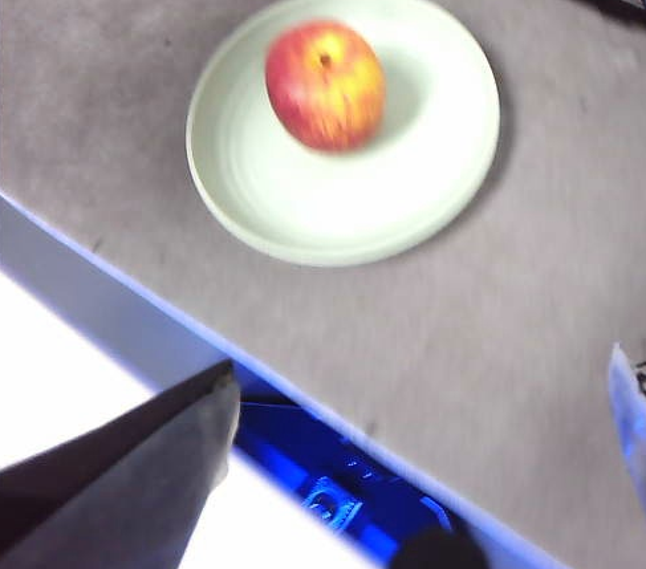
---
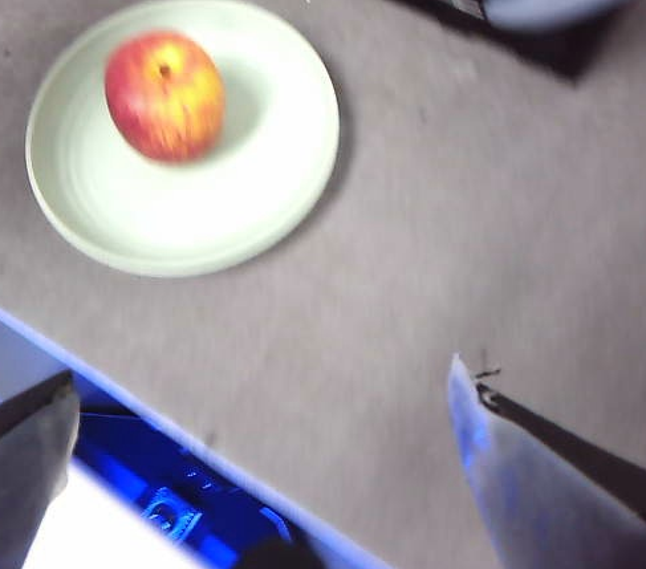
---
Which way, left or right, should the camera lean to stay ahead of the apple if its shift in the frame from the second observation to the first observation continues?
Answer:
right
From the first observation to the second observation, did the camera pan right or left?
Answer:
right
